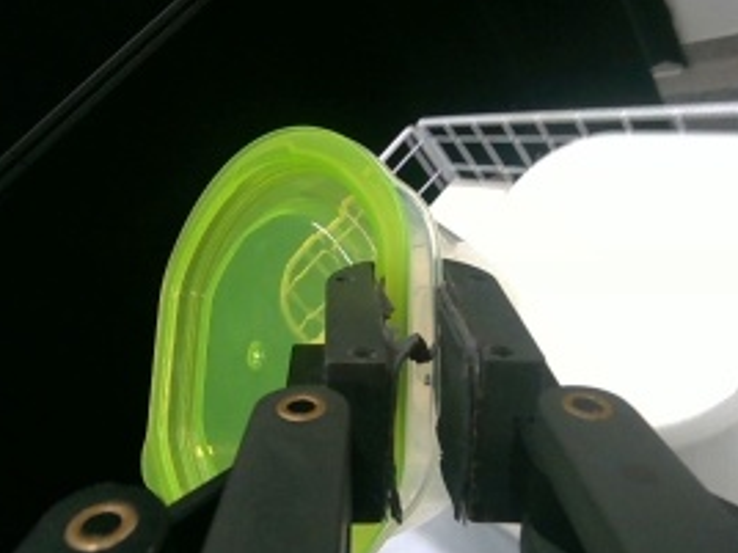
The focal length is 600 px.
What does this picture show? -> A black gripper holds the edge of a translucent green container beside a white wire rack with a white item in it, against a dark background.
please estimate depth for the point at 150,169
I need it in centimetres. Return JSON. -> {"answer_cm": 109.0}
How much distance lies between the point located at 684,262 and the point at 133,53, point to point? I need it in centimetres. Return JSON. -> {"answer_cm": 106.7}
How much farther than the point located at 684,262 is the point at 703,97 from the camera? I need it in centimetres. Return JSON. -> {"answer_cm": 144.7}
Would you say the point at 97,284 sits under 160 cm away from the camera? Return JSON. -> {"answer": true}
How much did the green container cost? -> Can't tell from the photo
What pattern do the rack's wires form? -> A grid
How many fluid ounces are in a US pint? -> 16 fluid ounces
